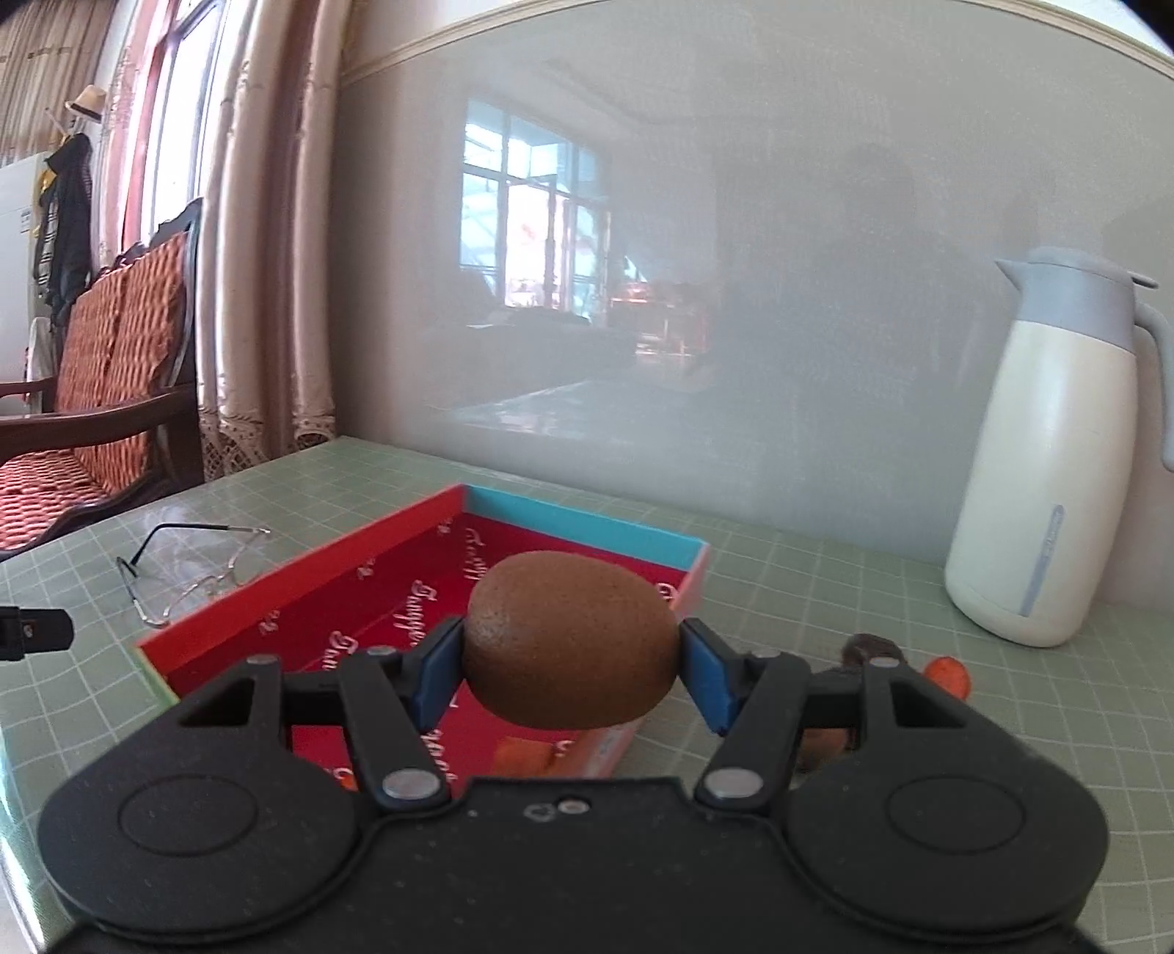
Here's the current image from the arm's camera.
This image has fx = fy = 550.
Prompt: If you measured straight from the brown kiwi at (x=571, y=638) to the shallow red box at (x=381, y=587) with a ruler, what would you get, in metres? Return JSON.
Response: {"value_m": 0.217}

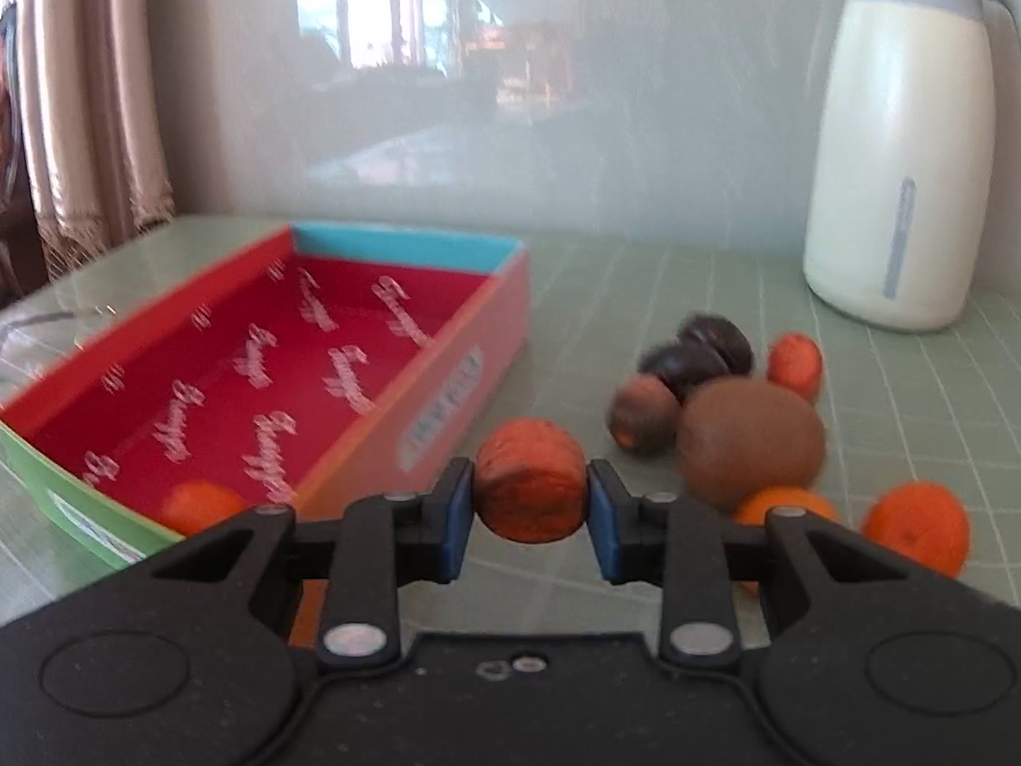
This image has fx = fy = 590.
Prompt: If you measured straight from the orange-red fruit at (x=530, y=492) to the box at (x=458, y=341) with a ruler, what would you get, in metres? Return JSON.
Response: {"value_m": 0.128}

